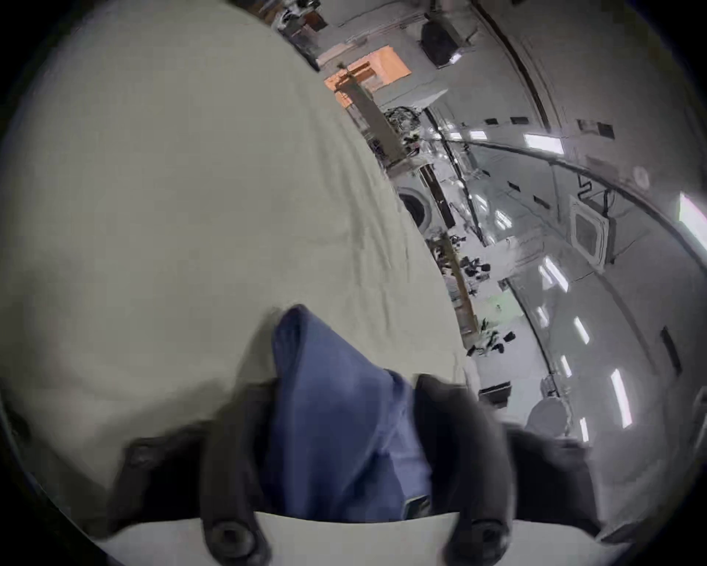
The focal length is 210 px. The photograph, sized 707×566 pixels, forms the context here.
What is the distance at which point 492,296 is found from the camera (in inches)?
203.16

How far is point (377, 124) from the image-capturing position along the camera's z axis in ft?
4.13

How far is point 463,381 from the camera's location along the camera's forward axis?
0.76 m

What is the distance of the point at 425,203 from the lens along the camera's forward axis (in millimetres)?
1516

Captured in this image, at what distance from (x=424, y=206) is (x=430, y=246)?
1.358 feet

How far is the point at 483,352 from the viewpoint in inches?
146.03

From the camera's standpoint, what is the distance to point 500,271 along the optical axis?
615.1 centimetres

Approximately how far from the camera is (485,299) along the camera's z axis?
525.1cm

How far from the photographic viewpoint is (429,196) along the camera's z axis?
146.7 cm

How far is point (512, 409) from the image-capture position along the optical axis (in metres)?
5.13

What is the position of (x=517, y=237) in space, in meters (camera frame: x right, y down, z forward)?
(5.689, -1.607, 5.757)

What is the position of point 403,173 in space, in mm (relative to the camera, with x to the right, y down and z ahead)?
(370, -821, 1399)

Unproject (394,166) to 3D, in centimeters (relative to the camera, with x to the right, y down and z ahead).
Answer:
(31.9, -91.8, 146.8)

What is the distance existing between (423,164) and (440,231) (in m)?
0.58
